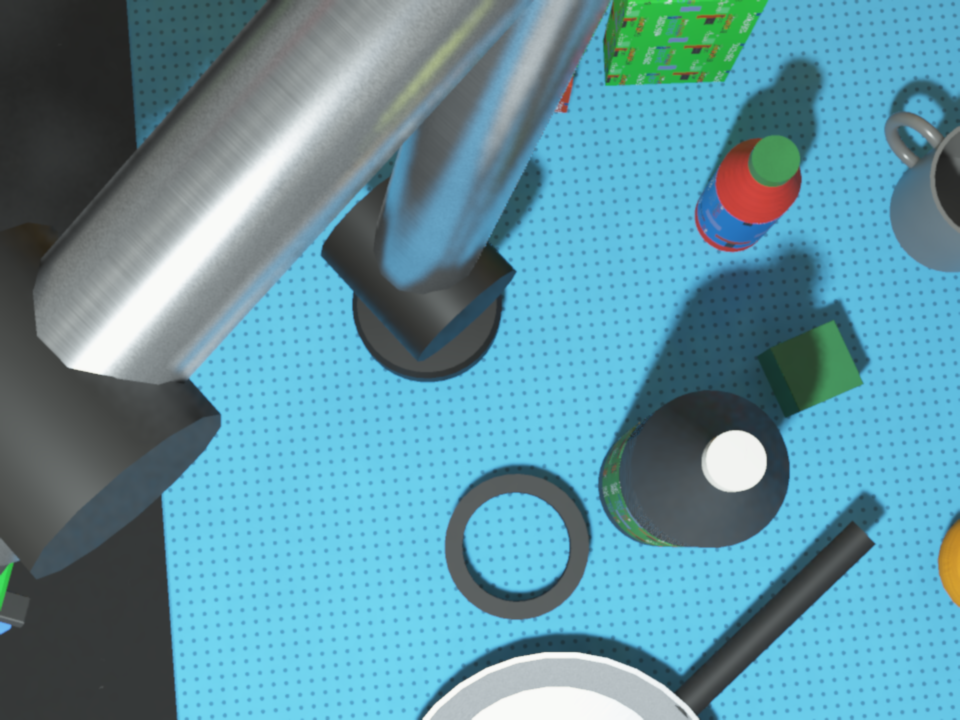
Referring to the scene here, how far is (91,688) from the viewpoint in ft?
5.428

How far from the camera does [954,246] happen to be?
99.0 centimetres

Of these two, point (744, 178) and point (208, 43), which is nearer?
point (744, 178)

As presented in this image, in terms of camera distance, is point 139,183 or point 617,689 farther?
point 617,689

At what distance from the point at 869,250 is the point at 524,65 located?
556mm

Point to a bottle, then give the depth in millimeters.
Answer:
[749,193], 931 millimeters

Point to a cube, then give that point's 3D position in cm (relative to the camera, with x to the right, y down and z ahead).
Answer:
(809, 369), at (22.7, 0.7, 99.9)

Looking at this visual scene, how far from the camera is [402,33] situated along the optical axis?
1.423 ft

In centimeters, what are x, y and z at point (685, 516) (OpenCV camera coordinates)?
(11.1, 8.4, 78.2)

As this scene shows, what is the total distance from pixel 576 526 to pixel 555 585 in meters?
0.043

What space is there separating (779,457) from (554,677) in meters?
0.292

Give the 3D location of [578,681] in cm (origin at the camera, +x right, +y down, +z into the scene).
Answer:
(6.8, 22.3, 100.6)

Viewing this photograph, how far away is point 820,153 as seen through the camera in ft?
3.506

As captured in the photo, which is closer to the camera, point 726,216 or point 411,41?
point 411,41

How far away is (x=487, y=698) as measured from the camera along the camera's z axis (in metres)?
1.004

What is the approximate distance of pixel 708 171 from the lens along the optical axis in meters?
1.067

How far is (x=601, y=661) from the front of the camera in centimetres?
97.8

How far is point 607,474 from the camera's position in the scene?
3.154 ft

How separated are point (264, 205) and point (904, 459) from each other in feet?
2.334
